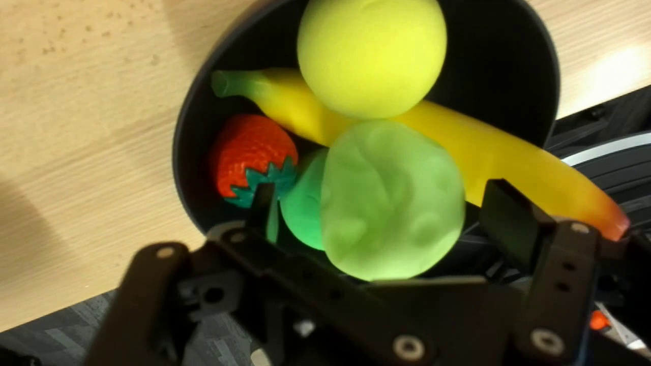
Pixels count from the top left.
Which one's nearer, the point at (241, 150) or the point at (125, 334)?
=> The point at (125, 334)
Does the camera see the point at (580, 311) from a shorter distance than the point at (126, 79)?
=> Yes
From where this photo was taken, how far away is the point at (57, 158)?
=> Approximately 20.0 cm
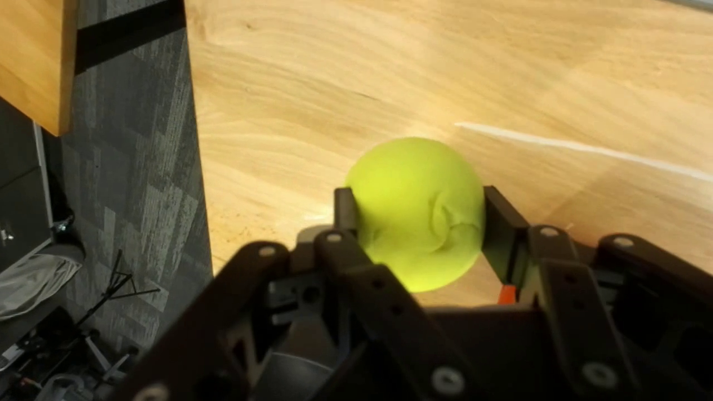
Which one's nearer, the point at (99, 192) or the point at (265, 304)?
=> The point at (265, 304)
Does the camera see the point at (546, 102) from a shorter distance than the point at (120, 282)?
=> Yes
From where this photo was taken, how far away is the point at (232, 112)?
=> Approximately 25.6 cm
